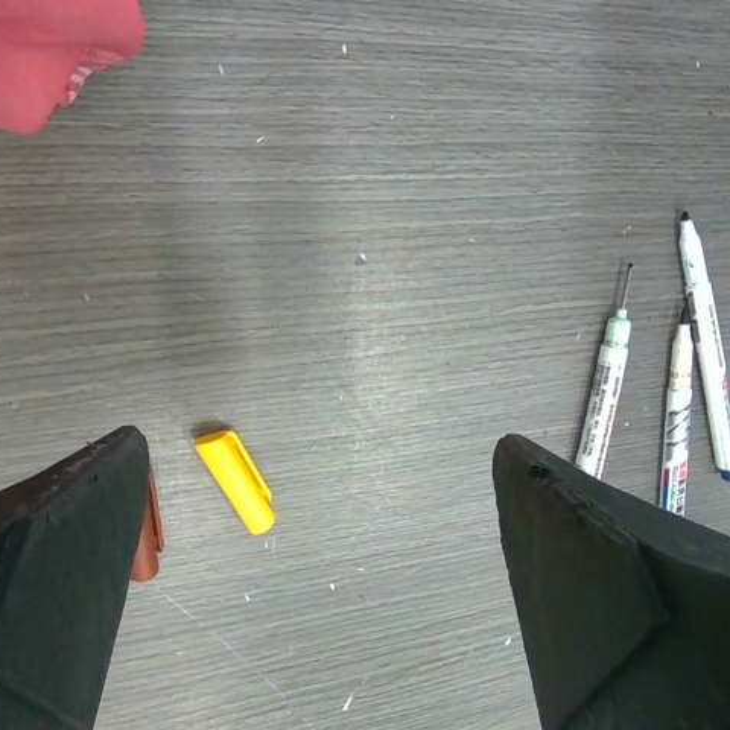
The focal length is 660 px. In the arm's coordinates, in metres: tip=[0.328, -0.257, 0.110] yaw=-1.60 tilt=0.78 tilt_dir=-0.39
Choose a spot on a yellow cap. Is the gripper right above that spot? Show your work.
Yellow cap: at (219, 447)
Going straight down, the gripper lands at: (239, 381)
Offset right in the image ≈ -0.008 m
Offset up in the image ≈ -0.021 m
Image right, in the arm's axes = (cos(yaw), sin(yaw)) = (cos(-1.60), sin(-1.60)) = (-0.029, -1.000)
Image up, in the arm's axes = (-sin(yaw), cos(yaw)) = (1.000, -0.029)
Move = offset right × image right + offset up × image up = -0.008 × (-0.029, -1.000) + (-0.021) × (1.000, -0.029) = (-0.021, 0.009) m
Goal = tip + move = (0.328, -0.257) + (-0.021, 0.009) = (0.307, -0.248) m
Length of the move = √((-0.021)² + 0.009²) = 0.023 m
Lined up (within 0.02 m)? 0.023 ≥ 0.02, so no
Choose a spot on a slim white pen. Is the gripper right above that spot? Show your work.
Slim white pen: at (610, 365)
Going straight down, the gripper lands at: (239, 381)
Offset right in the image ≈ 0.153 m
Offset up in the image ≈ 0.000 m
Image right, in the arm's axes = (cos(yaw), sin(yaw)) = (cos(-1.60), sin(-1.60)) = (-0.029, -1.000)
Image up, in the arm's axes = (-sin(yaw), cos(yaw)) = (1.000, -0.029)
Move = offset right × image right + offset up × image up = 0.153 × (-0.029, -1.000) + 0.000 × (1.000, -0.029) = (-0.004, -0.153) m
Goal = tip + move = (0.328, -0.257) + (-0.004, -0.153) = (0.324, -0.410) m
Length of the move = √((-0.004)² + (-0.153)²) = 0.153 m
Lined up (within 0.02 m)? 0.153 ≥ 0.02, so no
